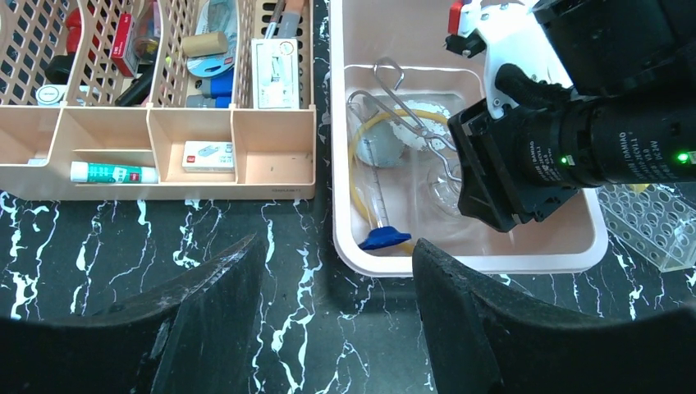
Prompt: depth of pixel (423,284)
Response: Around 12.7 cm

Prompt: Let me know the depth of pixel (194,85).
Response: Around 45.3 cm

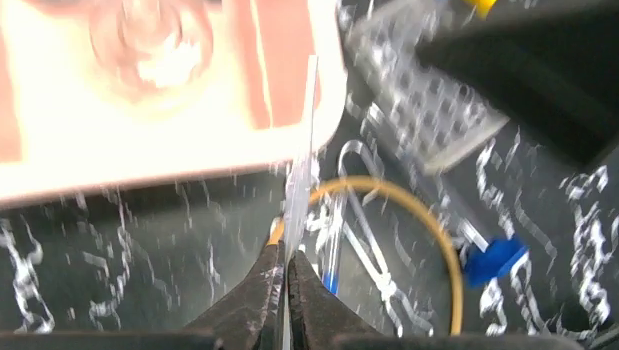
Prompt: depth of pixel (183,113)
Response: Around 32.5 cm

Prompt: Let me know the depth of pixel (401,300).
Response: Around 36.1 cm

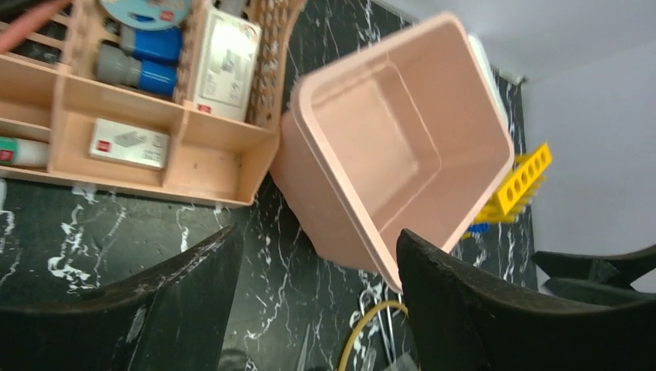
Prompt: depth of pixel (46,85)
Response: Around 23.1 cm

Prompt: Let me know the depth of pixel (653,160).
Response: Around 64.2 cm

